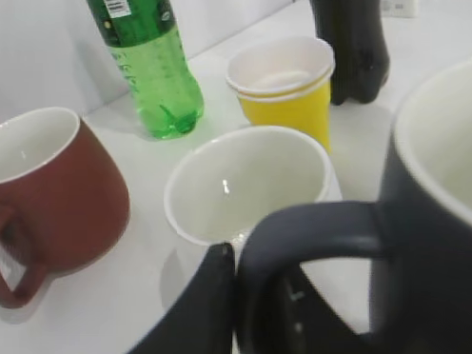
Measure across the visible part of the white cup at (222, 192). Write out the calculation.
Real size ≈ 8.0 cm
Edges: (168, 220), (319, 144)
Apparent size = √((319 − 168)² + (220 − 144)²) = 169 px
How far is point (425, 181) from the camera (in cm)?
7.6
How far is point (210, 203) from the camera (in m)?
0.24
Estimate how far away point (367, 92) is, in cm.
37.8
